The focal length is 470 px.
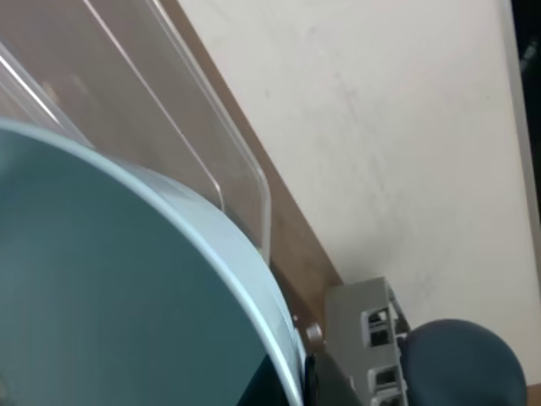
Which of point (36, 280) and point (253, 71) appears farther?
point (253, 71)

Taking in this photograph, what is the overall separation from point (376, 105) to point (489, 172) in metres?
0.227

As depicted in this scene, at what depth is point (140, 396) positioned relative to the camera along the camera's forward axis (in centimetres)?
13.5

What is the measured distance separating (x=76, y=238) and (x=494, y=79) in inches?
24.93

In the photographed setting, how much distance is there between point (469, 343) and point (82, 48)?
24.88 inches

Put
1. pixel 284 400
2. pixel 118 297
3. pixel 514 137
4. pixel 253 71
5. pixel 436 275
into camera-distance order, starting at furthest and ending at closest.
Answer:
pixel 436 275
pixel 514 137
pixel 253 71
pixel 118 297
pixel 284 400

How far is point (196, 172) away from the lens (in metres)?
0.330

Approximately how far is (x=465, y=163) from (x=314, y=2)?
13.40 inches

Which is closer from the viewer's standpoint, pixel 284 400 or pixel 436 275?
pixel 284 400

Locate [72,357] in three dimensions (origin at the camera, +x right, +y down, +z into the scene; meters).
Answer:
(-0.056, 0.044, 0.135)

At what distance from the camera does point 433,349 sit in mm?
672

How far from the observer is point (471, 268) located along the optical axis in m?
0.864

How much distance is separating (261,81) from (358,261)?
1.293 feet

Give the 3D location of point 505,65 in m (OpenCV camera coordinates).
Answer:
(0.314, -0.184, 0.604)

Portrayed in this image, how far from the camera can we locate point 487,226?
0.794 meters

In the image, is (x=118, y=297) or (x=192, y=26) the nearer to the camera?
(x=118, y=297)

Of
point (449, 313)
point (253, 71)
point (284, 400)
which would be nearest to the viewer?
point (284, 400)

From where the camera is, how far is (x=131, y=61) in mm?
280

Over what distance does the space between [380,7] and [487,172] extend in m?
0.320

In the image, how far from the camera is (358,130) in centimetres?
67.6

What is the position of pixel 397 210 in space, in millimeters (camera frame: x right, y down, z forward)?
(214, 13, 774)

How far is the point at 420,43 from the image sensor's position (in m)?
0.590

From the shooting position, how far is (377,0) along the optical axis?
21.96 inches
